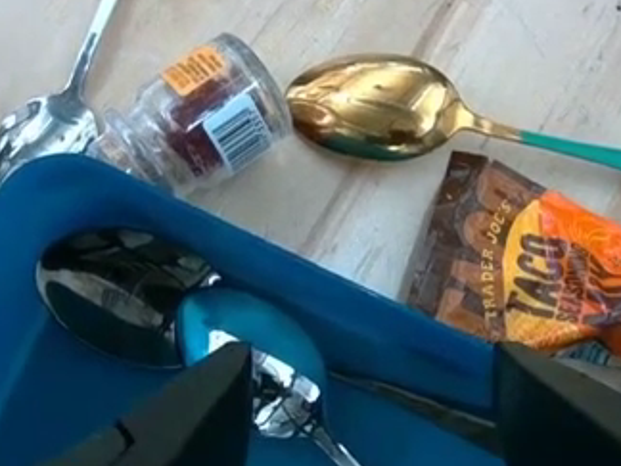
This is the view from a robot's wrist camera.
- Could you estimate how far the spot at pixel (526, 461) is from the camera (inches)? Digits only.
= 3.6
- Report the point-to-point distance between the spot at pixel (591, 415) and the spot at pixel (4, 137). In inches, please. Digits only.
= 7.8
- How far does the spot at pixel (244, 18) lie from the point of view of this shot (inches)? Digits only.
= 9.6
- Can you tell how far the spot at pixel (591, 415) is from the camera (inches)? Digits only.
= 2.9
- Is the spot at pixel (4, 137) at a shallower depth than the spot at pixel (464, 60)? (Y/N)
= Y
- Give the depth of the spot at pixel (349, 459) relative to the camera. In inches, please. Digits only.
= 8.9
- Quick sanity check: the spot at pixel (365, 455) more than 4.1 inches out from the camera? (Y/N)
= Y
- Could you tell me how far apart the spot at pixel (464, 60) and the spot at pixel (365, 455) really are (inches)? Digits only.
= 6.4
